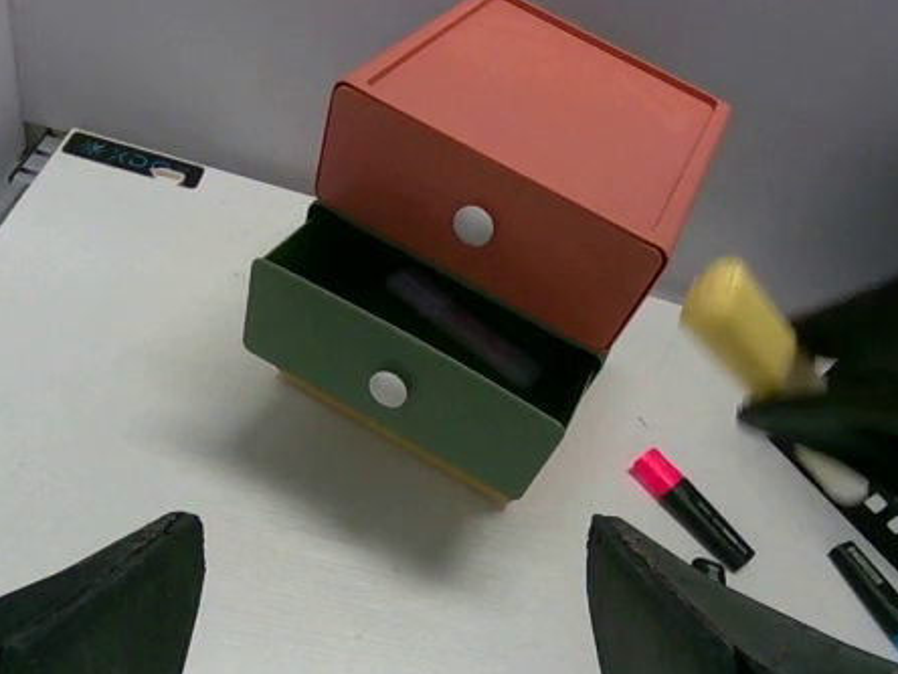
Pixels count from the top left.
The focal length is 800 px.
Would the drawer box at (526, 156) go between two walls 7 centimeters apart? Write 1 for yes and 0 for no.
0

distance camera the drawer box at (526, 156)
Approximately 39.7 centimeters

